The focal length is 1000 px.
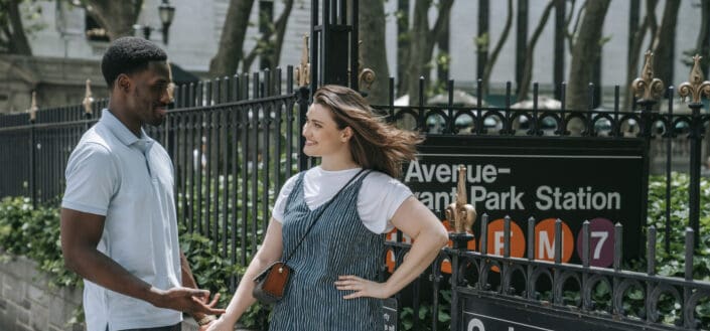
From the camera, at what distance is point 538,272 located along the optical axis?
403 cm

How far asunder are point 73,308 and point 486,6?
42979 millimetres

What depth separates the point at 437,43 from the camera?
4881cm

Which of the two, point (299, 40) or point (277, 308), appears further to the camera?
point (299, 40)

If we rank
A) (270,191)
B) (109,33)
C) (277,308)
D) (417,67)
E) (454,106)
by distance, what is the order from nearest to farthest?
(277,308), (454,106), (270,191), (109,33), (417,67)

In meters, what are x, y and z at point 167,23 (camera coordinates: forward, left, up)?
(21.47, 4.01, 3.04)

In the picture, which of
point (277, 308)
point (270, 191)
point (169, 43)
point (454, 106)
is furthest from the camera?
point (169, 43)

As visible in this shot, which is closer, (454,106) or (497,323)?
(497,323)

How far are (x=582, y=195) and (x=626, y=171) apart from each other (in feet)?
1.25

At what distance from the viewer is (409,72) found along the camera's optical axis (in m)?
23.0

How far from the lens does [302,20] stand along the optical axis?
1736 inches

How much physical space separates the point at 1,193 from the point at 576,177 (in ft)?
32.0

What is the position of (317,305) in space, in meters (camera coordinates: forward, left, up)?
(3.57, 0.13, -0.50)

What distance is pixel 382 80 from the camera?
39.6 feet

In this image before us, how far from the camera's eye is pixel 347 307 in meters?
3.57

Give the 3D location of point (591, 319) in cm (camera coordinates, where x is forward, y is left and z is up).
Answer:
(380, -90, -58)

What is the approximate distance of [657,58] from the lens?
14.7 metres

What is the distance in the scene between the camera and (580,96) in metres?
13.6

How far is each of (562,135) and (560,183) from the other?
1.09 ft

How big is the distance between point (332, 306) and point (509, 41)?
47267 millimetres

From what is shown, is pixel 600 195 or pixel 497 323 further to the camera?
pixel 600 195

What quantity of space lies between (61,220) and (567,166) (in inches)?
121

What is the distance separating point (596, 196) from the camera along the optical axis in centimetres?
581
